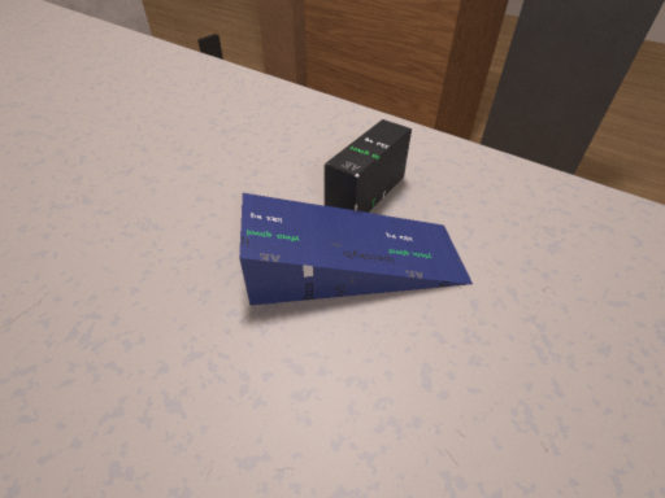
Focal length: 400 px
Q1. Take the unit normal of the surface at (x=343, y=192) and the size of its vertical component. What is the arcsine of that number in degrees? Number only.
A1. 0

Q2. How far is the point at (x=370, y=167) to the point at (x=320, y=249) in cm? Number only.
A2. 8.6

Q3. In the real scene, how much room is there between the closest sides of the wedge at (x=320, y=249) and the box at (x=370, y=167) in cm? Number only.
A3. 0.5

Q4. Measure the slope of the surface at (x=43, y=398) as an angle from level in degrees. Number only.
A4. 0

